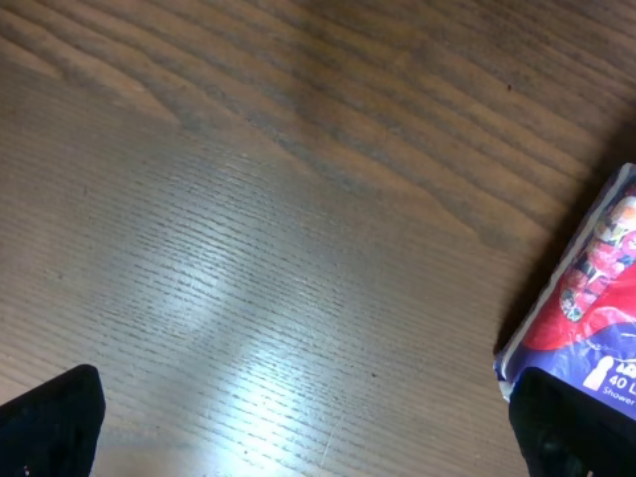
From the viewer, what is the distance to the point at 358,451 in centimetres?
25.8

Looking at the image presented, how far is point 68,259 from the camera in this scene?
222 millimetres

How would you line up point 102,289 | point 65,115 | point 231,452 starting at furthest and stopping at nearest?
1. point 231,452
2. point 102,289
3. point 65,115

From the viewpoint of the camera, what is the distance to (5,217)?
0.216 meters

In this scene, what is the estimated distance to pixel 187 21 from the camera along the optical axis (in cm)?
19.1

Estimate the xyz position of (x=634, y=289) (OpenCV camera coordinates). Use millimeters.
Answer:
(126, 20, 174)

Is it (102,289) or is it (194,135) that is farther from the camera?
(102,289)

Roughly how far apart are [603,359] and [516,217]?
73mm

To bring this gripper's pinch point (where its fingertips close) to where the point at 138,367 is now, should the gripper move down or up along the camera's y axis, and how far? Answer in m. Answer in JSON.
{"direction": "down", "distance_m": 0.040}

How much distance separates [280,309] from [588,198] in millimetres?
165

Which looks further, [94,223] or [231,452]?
[231,452]

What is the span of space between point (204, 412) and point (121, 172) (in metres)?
0.144

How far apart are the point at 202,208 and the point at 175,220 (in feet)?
0.050

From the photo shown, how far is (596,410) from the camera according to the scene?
0.073 m

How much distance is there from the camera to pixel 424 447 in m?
0.257

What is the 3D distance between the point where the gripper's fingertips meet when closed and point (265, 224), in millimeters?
131

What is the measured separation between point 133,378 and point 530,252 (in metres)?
0.228

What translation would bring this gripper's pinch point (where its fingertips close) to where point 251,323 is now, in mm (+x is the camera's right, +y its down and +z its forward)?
(-32, 12, 138)

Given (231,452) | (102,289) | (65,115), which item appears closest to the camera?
(65,115)

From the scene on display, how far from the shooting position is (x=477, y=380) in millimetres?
244

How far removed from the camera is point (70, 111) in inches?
7.94

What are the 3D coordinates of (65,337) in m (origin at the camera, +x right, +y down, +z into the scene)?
(-0.142, 0.055, 0.235)

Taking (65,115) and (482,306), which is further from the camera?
(482,306)

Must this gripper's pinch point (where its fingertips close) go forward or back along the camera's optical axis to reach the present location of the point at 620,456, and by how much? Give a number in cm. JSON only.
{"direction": "back", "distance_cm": 3.0}

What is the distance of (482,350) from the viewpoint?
0.238 metres

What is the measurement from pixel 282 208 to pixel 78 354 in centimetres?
14.5

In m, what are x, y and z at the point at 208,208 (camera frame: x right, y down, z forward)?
(-0.055, -0.015, 0.215)
